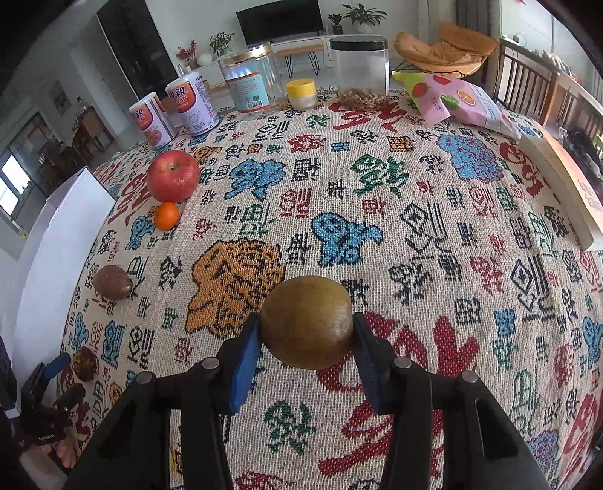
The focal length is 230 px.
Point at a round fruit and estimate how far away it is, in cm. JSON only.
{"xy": [306, 329], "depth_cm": 9.9}
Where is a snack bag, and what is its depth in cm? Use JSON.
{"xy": [440, 97], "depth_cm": 21.6}
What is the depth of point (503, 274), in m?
0.142
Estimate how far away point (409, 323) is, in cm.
14.6
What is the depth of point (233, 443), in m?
0.123
